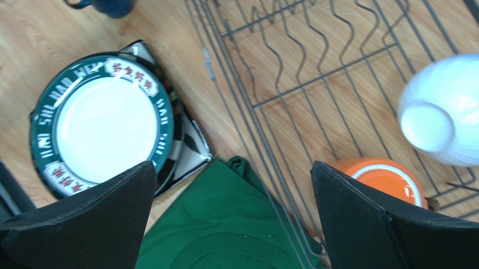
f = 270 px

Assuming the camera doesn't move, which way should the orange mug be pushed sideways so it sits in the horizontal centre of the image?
Left.
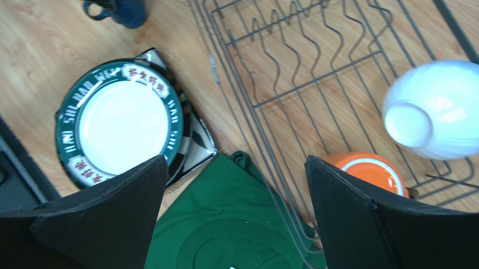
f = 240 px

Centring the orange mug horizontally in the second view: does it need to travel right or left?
Left.
